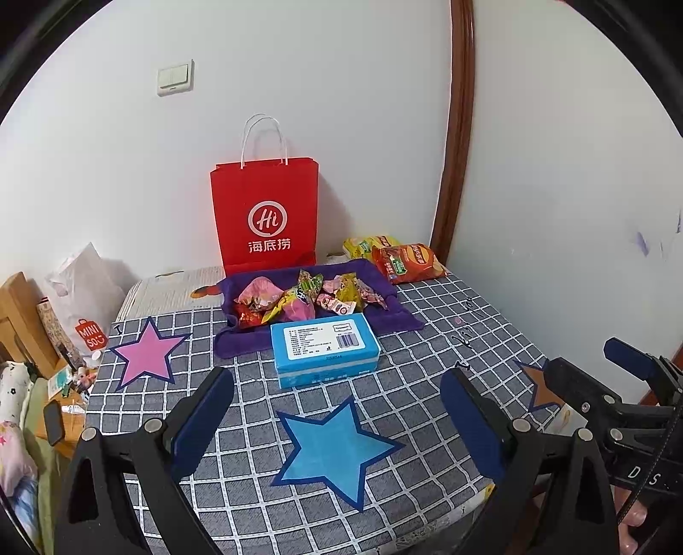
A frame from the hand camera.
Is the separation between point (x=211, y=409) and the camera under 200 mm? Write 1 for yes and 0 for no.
1
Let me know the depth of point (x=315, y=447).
299 mm
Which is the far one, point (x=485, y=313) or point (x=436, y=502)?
point (x=485, y=313)
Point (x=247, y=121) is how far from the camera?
489 mm
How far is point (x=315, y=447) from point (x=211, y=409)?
264 mm
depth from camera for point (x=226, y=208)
490 mm
